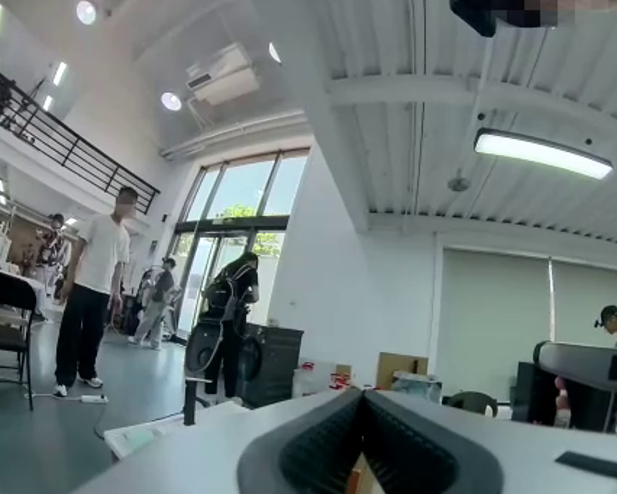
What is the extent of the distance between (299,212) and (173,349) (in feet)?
11.21

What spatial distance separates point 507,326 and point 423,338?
121.6 centimetres

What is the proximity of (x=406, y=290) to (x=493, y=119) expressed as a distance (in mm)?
2077

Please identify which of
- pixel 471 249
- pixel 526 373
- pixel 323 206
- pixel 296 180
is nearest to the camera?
pixel 526 373

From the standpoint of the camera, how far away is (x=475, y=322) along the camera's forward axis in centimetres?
213.8

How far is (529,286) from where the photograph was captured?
2015mm

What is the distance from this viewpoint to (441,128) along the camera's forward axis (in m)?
1.55

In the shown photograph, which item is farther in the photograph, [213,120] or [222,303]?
[213,120]

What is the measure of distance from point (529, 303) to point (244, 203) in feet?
17.65

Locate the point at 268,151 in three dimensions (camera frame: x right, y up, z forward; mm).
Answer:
(-937, 2163, 4996)

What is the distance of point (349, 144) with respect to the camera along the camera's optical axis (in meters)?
1.91

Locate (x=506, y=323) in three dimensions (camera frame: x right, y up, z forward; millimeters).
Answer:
(2530, -920, 1974)

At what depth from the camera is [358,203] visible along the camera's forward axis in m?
2.53

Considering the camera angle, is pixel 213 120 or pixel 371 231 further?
pixel 213 120

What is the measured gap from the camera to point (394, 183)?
93.57 inches

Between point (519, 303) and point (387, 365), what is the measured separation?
202.8 cm

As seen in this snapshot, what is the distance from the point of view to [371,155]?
6.911 feet

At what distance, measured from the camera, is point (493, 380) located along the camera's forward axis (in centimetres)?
176.8

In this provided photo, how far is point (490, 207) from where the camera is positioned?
7.070ft

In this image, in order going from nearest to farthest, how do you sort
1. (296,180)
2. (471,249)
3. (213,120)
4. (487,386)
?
(487,386) < (471,249) < (296,180) < (213,120)

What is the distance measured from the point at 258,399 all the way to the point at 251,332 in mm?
691

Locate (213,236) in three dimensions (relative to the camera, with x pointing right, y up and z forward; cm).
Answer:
(-205.0, 25.2, 478.6)

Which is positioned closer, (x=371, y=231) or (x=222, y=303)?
(x=222, y=303)
